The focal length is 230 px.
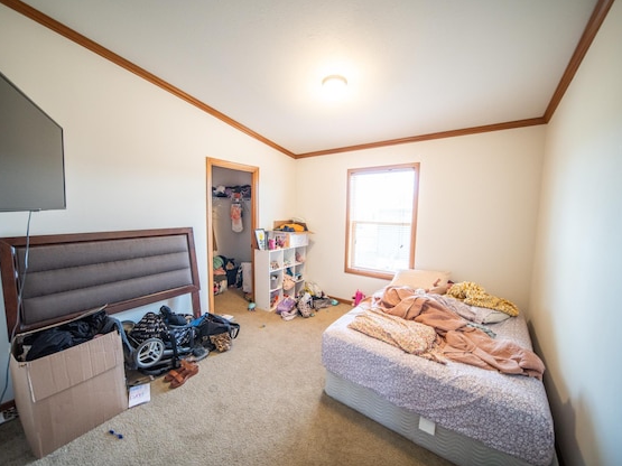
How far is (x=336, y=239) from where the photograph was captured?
375 centimetres

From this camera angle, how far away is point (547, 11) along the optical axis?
54.2 inches

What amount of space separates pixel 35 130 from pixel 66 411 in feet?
5.47

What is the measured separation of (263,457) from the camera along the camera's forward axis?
1.32 metres

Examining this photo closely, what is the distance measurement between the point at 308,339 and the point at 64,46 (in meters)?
3.43

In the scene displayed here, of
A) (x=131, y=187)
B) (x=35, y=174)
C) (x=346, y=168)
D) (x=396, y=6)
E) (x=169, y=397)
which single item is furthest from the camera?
(x=346, y=168)

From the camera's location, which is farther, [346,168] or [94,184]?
[346,168]

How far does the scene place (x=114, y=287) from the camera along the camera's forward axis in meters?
1.87

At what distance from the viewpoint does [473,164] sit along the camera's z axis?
2.83 m

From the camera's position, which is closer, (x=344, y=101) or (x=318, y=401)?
(x=318, y=401)

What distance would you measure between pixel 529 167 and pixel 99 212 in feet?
13.9

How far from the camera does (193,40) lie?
1.65 metres

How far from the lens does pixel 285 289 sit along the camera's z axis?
11.8 ft

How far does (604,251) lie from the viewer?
1220 mm

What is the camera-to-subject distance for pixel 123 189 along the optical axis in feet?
6.54

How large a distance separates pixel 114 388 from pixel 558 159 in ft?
12.6

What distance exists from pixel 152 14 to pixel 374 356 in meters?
2.78

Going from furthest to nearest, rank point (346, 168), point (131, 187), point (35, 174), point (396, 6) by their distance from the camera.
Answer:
1. point (346, 168)
2. point (131, 187)
3. point (396, 6)
4. point (35, 174)

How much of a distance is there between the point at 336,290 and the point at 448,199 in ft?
6.69

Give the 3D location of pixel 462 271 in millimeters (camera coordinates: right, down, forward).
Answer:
(1818, 475, 2964)

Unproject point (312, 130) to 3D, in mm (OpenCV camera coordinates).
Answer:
(-19, -1368, 3041)

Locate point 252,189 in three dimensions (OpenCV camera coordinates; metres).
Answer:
(-0.91, -0.64, 3.33)

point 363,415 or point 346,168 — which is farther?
point 346,168
